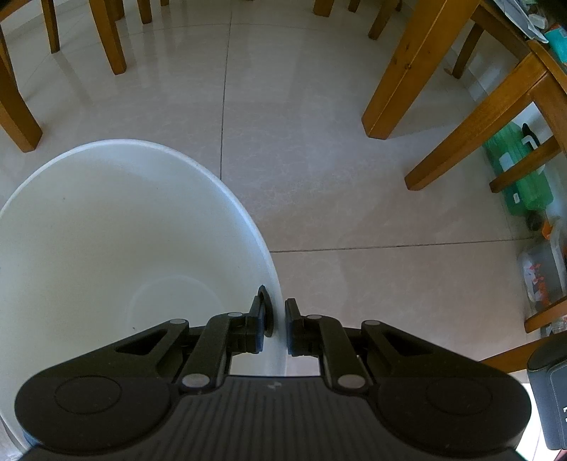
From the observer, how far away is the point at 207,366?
61 millimetres

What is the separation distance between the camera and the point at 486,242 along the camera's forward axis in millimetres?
538

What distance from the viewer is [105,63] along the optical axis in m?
0.491

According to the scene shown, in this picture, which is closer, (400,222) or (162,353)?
(162,353)

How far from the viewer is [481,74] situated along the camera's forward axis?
716 mm

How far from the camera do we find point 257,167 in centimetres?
47.0

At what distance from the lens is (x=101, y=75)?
0.478m

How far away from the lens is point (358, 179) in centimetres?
50.2

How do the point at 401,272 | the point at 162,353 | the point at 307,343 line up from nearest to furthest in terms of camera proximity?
the point at 162,353 < the point at 307,343 < the point at 401,272

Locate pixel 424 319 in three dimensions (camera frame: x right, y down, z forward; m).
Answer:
(0.265, 0.140, 0.449)

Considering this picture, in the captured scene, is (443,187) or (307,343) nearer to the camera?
(307,343)

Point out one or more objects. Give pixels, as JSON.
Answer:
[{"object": "green plastic case", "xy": [535, 190]}, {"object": "clear bag", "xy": [542, 273]}, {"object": "white bin", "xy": [135, 227]}]

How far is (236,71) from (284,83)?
0.410 ft

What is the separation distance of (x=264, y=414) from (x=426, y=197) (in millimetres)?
590

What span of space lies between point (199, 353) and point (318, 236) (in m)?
0.398

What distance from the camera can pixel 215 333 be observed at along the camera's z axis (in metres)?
0.080

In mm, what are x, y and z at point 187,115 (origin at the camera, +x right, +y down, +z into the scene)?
(-209, -274, 479)

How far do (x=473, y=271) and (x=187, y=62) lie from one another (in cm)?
87.2
